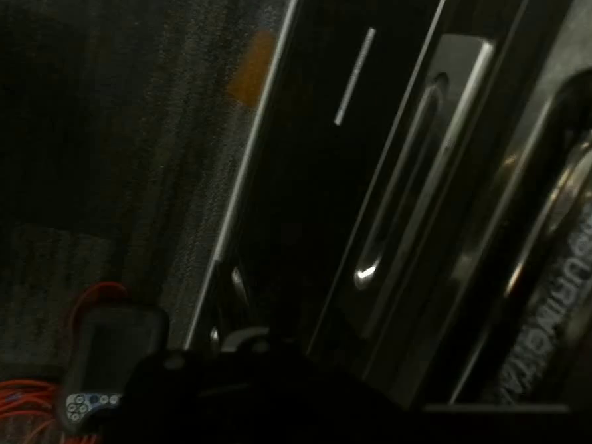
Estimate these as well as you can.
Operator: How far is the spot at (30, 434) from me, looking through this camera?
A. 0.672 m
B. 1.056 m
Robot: B
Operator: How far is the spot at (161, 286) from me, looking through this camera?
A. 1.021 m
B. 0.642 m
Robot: A
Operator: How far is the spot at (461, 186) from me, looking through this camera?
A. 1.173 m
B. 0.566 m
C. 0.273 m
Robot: C
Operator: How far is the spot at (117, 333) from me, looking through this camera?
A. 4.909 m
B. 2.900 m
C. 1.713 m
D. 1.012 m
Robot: D
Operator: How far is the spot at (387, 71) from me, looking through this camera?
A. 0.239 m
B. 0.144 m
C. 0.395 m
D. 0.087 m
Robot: C
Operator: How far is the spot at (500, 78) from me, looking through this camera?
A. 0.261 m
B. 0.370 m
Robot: A
